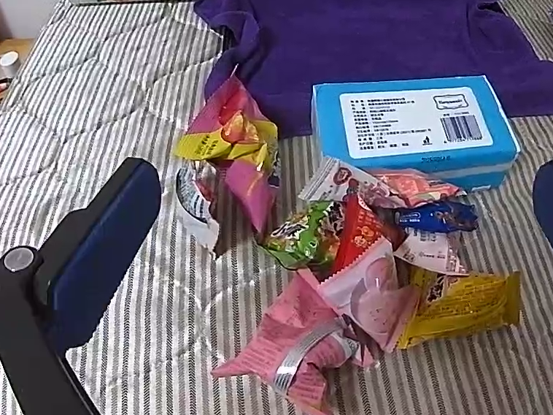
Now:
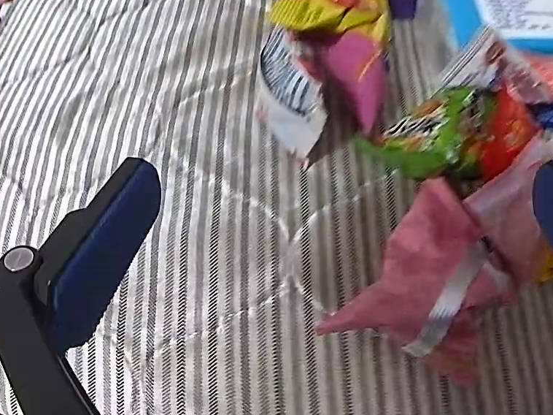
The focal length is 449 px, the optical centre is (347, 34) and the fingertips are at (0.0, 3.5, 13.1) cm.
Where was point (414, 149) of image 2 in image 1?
[282, 248]
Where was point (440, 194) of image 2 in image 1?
[307, 281]
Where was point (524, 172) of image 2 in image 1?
[366, 267]
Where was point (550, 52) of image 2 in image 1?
[408, 166]
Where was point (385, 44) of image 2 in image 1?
[269, 166]
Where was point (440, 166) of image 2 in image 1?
[301, 261]
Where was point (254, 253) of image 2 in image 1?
[176, 319]
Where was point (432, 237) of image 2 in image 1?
[298, 313]
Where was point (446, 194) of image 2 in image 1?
[311, 281]
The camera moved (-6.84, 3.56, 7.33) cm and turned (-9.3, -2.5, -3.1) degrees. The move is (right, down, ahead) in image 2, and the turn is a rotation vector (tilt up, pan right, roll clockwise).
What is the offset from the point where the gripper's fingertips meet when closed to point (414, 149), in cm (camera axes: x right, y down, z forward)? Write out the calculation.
Match in image 1: (282, 248)
Lens distortion: too large to triangulate
Depth by eye: about 21.1 cm
Right of the camera: about 3.2 cm
Down from the camera: about 5.6 cm
Offset = (right, down, depth) - fingertips = (3.2, 5.6, 21.1) - (0.0, 3.5, 13.1) = (3.2, 2.1, 8.0) cm
Between the fingers? no
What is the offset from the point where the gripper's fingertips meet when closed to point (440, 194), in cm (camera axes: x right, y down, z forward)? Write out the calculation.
Match in image 1: (307, 281)
Lens distortion: too large to triangulate
Depth by eye: about 20.8 cm
Right of the camera: about 4.6 cm
Down from the camera: about 7.9 cm
Offset = (right, down, depth) - fingertips = (4.6, 7.9, 20.8) - (0.0, 3.5, 13.1) = (4.6, 4.4, 7.7) cm
Between the fingers? no
